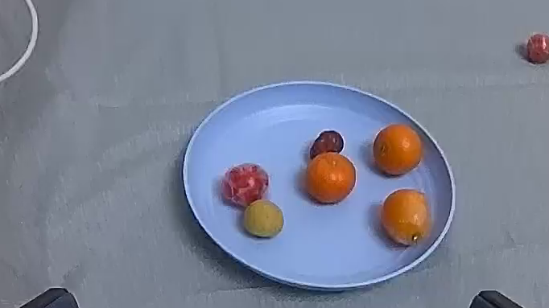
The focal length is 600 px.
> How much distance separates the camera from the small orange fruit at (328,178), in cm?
Somewhere near 42.5 cm.
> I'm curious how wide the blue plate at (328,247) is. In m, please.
It measures about 0.197 m.
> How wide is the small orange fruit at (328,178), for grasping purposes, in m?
I'd estimate 0.035 m.
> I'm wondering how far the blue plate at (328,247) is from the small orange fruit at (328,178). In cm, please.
Somewhere around 5.0 cm.
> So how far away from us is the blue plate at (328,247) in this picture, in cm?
That's 41.0 cm.
